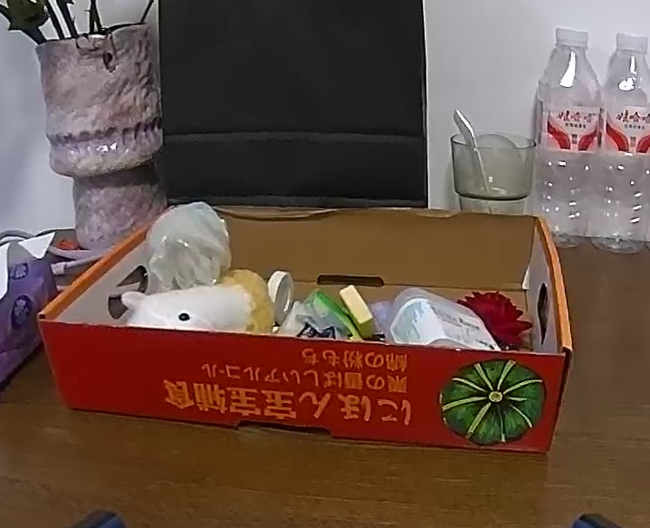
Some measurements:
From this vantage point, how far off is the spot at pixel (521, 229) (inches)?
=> 21 in
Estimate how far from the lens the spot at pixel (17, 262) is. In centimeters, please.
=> 48 cm
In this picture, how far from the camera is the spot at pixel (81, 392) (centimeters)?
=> 42 cm
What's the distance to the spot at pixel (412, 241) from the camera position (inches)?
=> 22 in
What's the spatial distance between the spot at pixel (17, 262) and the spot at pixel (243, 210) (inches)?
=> 8 in
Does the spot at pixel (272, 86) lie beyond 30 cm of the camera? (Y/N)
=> Y
